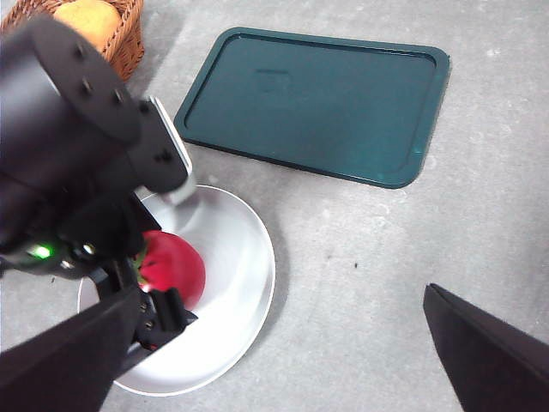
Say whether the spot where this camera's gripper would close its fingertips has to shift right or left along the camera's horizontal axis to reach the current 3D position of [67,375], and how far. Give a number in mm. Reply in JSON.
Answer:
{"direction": "left", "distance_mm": 50}

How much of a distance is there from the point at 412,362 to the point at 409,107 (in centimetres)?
23.1

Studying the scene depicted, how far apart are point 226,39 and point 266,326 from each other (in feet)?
1.112

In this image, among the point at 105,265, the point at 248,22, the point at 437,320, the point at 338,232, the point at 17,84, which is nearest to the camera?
the point at 437,320

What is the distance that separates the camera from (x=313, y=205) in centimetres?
36.1

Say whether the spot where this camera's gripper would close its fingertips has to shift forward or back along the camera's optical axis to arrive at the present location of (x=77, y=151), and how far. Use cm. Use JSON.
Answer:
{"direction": "forward", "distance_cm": 3.8}

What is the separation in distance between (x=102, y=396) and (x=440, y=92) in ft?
1.224

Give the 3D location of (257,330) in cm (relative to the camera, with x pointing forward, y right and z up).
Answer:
(30.7, -1.9, -10.0)

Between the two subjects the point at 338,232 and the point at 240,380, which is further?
the point at 338,232

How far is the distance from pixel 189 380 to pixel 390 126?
287mm

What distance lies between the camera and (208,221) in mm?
372

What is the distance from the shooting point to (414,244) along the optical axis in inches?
12.85

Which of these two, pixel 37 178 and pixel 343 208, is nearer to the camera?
pixel 37 178

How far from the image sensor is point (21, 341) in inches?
14.53

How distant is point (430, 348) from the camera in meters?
0.292

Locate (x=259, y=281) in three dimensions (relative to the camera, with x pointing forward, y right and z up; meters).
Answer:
(0.332, -0.019, -0.066)

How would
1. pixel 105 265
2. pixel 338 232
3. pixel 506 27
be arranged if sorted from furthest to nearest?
1. pixel 506 27
2. pixel 338 232
3. pixel 105 265

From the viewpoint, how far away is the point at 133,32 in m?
0.456

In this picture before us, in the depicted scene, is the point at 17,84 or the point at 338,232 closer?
the point at 17,84

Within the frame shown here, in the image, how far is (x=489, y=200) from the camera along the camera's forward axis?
328mm

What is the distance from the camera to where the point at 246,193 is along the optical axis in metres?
0.383

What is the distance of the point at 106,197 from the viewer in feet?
0.660

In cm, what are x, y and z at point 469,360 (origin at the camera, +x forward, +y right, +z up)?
(9.7, 4.7, -3.9)

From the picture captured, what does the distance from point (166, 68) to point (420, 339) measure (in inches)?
16.22

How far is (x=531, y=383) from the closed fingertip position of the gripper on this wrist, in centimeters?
6.8

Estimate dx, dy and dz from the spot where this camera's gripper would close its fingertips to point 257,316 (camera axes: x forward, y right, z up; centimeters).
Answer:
(19.4, -2.0, -6.2)

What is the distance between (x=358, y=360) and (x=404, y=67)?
0.943ft
